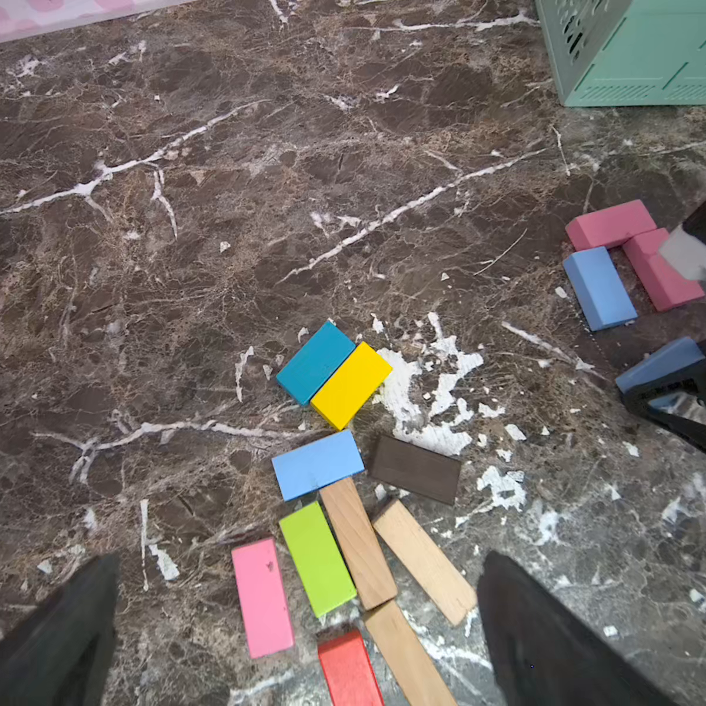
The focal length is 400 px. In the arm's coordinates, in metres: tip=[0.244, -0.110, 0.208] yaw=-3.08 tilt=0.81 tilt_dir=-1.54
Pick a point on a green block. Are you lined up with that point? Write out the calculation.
Green block: pixel (307, 535)
Spot straight below the gripper: (290, 529)
Error right in the picture ≈ 0.011 m
Error up in the picture ≈ -0.004 m
Picture right, in the arm's axes = (cos(yaw), sin(yaw)) = (cos(-3.08), sin(-3.08)) = (-0.998, -0.062)
Picture up, in the arm's axes = (-sin(yaw), cos(yaw)) = (0.062, -0.998)
Move = error right · picture right + error up · picture up = 0.011 · (-0.998, -0.062) + (-0.004) · (0.062, -0.998) = (-0.011, 0.003) m
Goal = tip + move = (0.244, -0.110) + (-0.011, 0.003) = (0.233, -0.107) m
Distance to move = √((-0.011)² + 0.003²) = 0.011 m
Lined up (within 0.02 m)? 0.011 < 0.02, so yes
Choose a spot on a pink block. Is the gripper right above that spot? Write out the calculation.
Pink block: pixel (269, 628)
Spot straight below the gripper: (290, 529)
Error right in the picture ≈ -0.014 m
Error up in the picture ≈ -0.054 m
Picture right, in the arm's axes = (cos(yaw), sin(yaw)) = (cos(-3.08), sin(-3.08)) = (-0.998, -0.062)
Picture up, in the arm's axes = (-sin(yaw), cos(yaw)) = (0.062, -0.998)
Move = error right · picture right + error up · picture up = -0.014 · (-0.998, -0.062) + (-0.054) · (0.062, -0.998) = (0.011, 0.055) m
Goal = tip + move = (0.244, -0.110) + (0.011, 0.055) = (0.255, -0.055) m
Distance to move = √(0.011² + 0.055²) = 0.056 m
Lined up (within 0.02 m)? 0.056 ≥ 0.02, so no
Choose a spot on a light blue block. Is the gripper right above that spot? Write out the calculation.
Light blue block: pixel (312, 466)
Spot straight below the gripper: (290, 529)
Error right in the picture ≈ 0.014 m
Error up in the picture ≈ 0.038 m
Picture right, in the arm's axes = (cos(yaw), sin(yaw)) = (cos(-3.08), sin(-3.08)) = (-0.998, -0.062)
Picture up, in the arm's axes = (-sin(yaw), cos(yaw)) = (0.062, -0.998)
Move = error right · picture right + error up · picture up = 0.014 · (-0.998, -0.062) + 0.038 · (0.062, -0.998) = (-0.012, -0.039) m
Goal = tip + move = (0.244, -0.110) + (-0.012, -0.039) = (0.232, -0.149) m
Distance to move = √((-0.012)² + (-0.039)²) = 0.041 m
Lined up (within 0.02 m)? 0.041 ≥ 0.02, so no
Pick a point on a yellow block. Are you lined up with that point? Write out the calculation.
Yellow block: pixel (363, 371)
Spot straight below the gripper: (290, 529)
Error right in the picture ≈ 0.054 m
Error up in the picture ≈ 0.103 m
Picture right, in the arm's axes = (cos(yaw), sin(yaw)) = (cos(-3.08), sin(-3.08)) = (-0.998, -0.062)
Picture up, in the arm's axes = (-sin(yaw), cos(yaw)) = (0.062, -0.998)
Move = error right · picture right + error up · picture up = 0.054 · (-0.998, -0.062) + 0.103 · (0.062, -0.998) = (-0.048, -0.106) m
Goal = tip + move = (0.244, -0.110) + (-0.048, -0.106) = (0.196, -0.216) m
Distance to move = √((-0.048)² + (-0.106)²) = 0.116 m
Lined up (within 0.02 m)? 0.116 ≥ 0.02, so no
